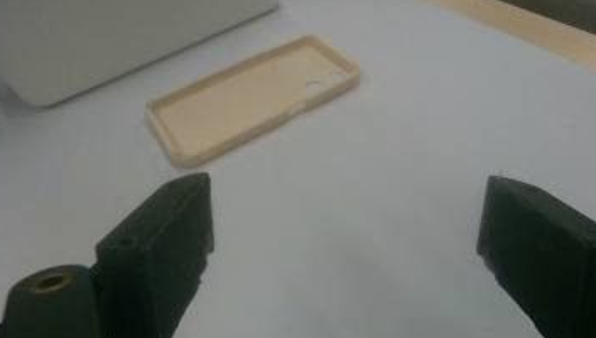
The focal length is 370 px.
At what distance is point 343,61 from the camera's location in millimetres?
321

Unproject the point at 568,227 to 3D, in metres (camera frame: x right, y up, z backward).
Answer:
(0.052, -0.011, -0.068)

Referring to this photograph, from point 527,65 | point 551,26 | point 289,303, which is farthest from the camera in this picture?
point 551,26

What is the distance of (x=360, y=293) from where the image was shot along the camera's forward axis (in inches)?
7.80

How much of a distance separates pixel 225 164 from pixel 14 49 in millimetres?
180

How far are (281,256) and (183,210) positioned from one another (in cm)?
14.4

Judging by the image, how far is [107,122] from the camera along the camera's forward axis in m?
0.304

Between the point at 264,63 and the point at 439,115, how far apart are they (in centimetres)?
16.1

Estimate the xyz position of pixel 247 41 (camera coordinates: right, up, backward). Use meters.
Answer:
(-0.050, 0.126, -0.364)

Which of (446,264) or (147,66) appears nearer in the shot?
(446,264)

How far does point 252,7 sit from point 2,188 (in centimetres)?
26.6

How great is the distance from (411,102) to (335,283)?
0.162 metres

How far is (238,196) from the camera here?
0.246 m

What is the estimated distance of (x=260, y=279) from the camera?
0.208 metres

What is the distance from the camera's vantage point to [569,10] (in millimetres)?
1617

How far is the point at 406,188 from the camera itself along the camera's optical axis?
23.9 centimetres

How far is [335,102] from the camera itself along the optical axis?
29.7cm

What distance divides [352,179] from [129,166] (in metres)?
0.161

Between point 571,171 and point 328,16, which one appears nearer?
point 571,171

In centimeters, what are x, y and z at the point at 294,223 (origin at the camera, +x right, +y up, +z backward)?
(-0.2, -3.4, -22.9)

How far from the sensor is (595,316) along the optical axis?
0.209 ft

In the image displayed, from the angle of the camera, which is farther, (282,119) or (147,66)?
(147,66)

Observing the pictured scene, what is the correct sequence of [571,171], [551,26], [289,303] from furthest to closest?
1. [551,26]
2. [571,171]
3. [289,303]
